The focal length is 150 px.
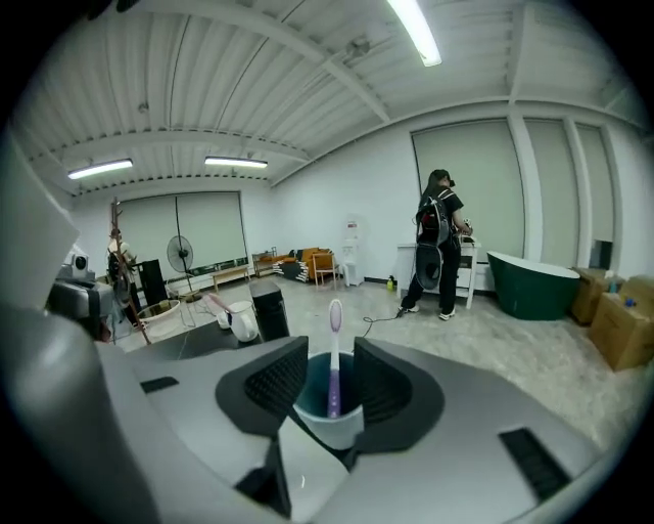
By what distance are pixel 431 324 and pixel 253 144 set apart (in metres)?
3.732

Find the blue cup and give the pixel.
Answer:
[332,428]

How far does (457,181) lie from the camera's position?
5.609 ft

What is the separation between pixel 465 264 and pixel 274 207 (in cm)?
492.2

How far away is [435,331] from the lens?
1265 mm

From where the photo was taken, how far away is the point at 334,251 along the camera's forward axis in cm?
339.7

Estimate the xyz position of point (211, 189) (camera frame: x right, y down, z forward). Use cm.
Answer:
(-309.9, -188.1, 318.0)

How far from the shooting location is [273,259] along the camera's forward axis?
4105mm

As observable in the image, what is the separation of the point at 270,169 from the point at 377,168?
2.835 meters

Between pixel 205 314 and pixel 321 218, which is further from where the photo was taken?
pixel 321 218

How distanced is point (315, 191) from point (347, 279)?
218.3 centimetres

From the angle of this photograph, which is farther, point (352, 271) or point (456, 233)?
point (352, 271)

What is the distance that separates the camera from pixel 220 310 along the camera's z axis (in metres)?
2.196

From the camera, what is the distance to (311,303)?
7.471 ft

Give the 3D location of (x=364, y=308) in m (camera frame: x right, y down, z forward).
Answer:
(0.437, 0.602, 1.949)

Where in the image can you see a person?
(439, 245)

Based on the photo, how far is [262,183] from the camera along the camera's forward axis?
419.3 centimetres

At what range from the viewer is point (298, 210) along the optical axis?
3870 mm

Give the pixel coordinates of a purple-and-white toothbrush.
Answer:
[333, 358]

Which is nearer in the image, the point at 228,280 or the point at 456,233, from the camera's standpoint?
the point at 456,233
